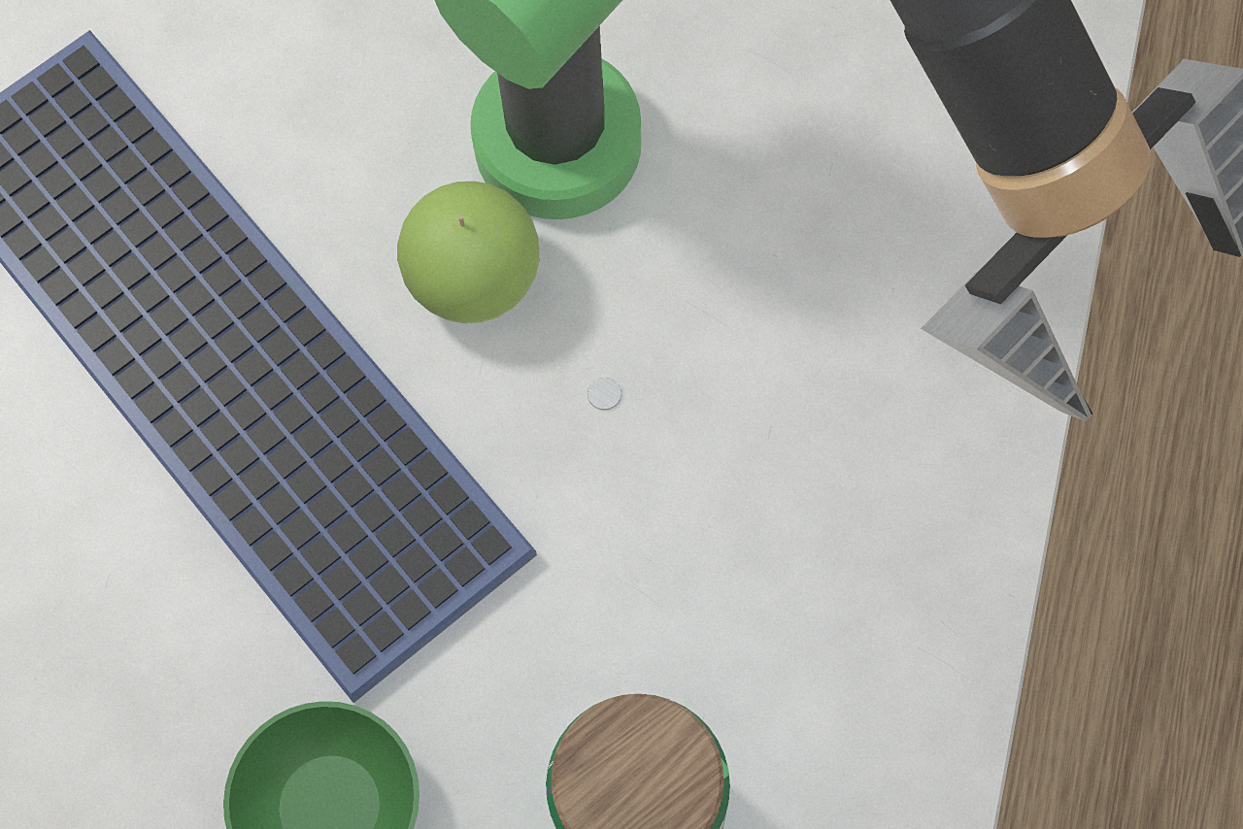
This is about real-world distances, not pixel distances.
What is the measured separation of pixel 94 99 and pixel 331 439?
268 mm

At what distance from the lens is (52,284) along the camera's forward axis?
117.4 centimetres

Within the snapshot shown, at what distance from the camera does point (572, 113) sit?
1.12 meters

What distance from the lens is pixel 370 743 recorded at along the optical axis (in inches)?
42.71

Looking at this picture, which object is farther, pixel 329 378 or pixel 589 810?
pixel 329 378

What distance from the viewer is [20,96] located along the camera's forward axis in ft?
3.99

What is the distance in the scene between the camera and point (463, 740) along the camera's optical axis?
1099mm

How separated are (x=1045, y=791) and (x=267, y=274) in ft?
3.38

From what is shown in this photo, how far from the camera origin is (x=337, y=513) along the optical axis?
112.5 cm

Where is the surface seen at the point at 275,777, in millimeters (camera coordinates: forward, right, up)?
(1086, -187, -196)

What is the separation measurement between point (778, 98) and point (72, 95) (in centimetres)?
42.7

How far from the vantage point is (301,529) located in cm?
112.2

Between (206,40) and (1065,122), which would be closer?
(1065,122)

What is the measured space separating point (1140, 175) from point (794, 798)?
0.42 metres

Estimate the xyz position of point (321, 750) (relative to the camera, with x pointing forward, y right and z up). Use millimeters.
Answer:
(1092, -163, -183)

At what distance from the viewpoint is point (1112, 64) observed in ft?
4.03
